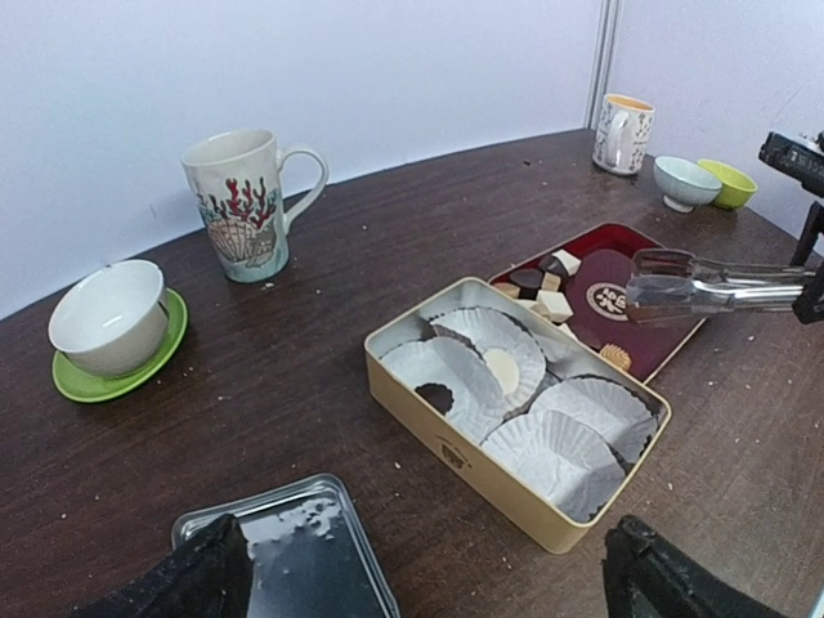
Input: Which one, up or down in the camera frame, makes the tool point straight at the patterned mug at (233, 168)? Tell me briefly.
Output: Should be up.
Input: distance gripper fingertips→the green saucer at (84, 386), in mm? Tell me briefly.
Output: I'd put it at 362 millimeters.
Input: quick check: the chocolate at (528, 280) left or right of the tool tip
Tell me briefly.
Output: Right for the chocolate at (528, 280).
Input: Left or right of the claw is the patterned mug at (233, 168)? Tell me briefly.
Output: Hmm, left.
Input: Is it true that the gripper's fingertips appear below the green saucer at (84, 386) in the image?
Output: Yes.
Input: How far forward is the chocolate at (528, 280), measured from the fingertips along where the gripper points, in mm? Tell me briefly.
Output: Still 314 millimeters.
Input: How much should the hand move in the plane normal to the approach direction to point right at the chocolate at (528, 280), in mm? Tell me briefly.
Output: You'd move 93 millimeters to the right and 39 millimeters down.
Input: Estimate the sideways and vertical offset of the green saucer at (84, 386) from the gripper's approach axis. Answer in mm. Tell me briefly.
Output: You'd move 300 millimeters to the left and 87 millimeters down.
